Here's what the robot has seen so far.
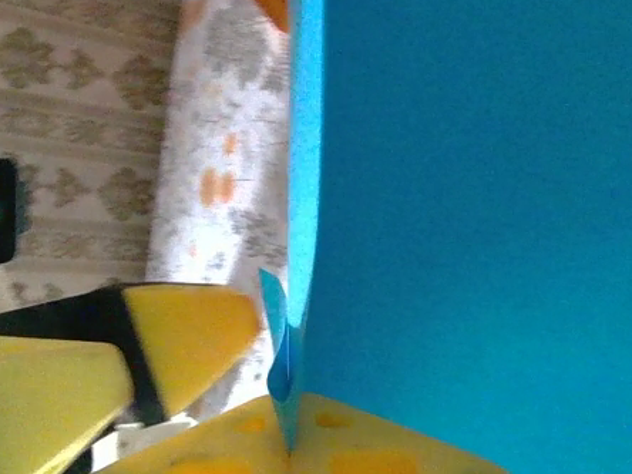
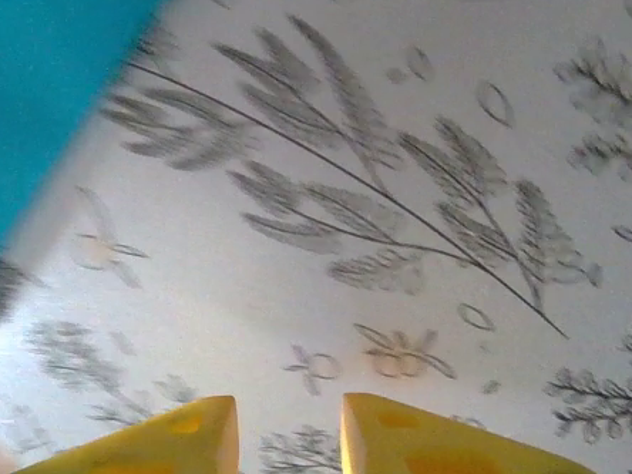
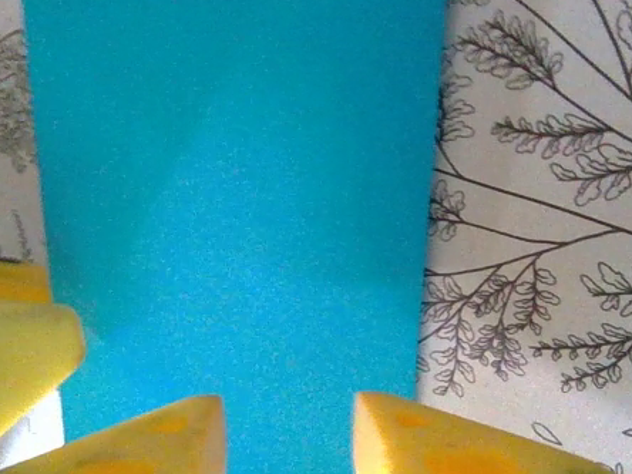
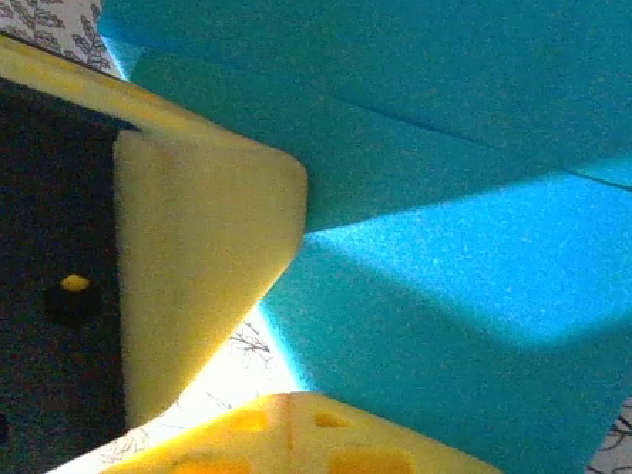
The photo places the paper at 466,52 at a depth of 2.8 inches.
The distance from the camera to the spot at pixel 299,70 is 3.2 inches.
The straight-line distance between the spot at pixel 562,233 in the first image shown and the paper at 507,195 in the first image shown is 0.6 inches.
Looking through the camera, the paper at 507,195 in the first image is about 5.0 inches away.
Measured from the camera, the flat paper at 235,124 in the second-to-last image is 4.6 inches away.
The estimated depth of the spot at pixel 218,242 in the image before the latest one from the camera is 5.0 inches.
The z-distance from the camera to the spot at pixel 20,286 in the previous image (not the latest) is 6.0 inches.
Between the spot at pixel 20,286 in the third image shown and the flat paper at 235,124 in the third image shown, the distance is 3.3 inches.
